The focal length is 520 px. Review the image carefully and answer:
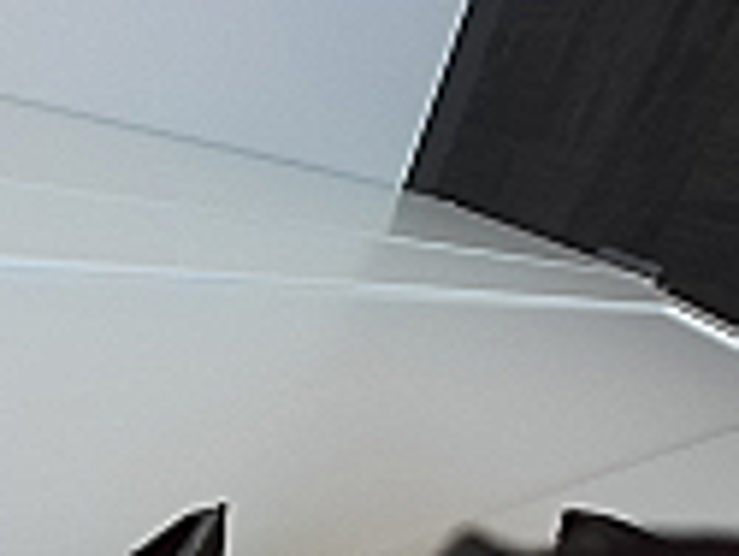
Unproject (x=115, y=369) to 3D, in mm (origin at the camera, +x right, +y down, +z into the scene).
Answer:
(-99, 36, 190)

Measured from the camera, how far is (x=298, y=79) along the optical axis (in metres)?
0.929

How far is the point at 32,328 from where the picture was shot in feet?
0.639

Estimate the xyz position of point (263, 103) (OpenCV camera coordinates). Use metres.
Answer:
(-0.190, -0.311, 0.906)

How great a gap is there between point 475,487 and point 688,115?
2.871ft

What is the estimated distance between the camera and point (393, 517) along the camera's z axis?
0.173 m

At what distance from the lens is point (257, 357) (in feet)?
0.779

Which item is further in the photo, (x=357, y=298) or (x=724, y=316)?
(x=724, y=316)

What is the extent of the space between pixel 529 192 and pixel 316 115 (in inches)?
17.40

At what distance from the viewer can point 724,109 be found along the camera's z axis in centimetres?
84.4

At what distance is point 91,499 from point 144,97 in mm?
791

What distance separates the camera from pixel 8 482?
0.127 meters

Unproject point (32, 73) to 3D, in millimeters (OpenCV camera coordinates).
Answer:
(-480, -293, 684)

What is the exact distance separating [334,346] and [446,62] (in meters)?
0.979

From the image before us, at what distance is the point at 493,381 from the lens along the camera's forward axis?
308 mm

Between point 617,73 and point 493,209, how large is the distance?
1.036 feet

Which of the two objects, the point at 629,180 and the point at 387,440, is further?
the point at 629,180

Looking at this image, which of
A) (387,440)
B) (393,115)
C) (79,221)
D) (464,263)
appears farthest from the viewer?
(393,115)

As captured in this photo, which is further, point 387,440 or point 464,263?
point 464,263

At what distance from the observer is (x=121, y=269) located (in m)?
0.271

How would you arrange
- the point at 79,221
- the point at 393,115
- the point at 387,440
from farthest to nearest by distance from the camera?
the point at 393,115 > the point at 79,221 > the point at 387,440

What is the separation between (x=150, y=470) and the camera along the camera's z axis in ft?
0.494

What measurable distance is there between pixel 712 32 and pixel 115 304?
3.195 ft
